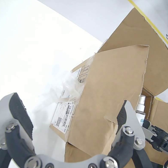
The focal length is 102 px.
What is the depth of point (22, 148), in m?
0.069
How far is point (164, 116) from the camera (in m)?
0.366
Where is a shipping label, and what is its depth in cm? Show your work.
Location: (65, 113)
Opposite edges: (58, 128), (67, 102)
Size in pixels = √((67 - 58)² + (128 - 102)²) = 28 px
Real size ≈ 8.1 cm
Distance = focal length × real size / size in pixels = 102 × 8.1 / 28 = 29.5 cm
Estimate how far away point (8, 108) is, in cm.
8.6
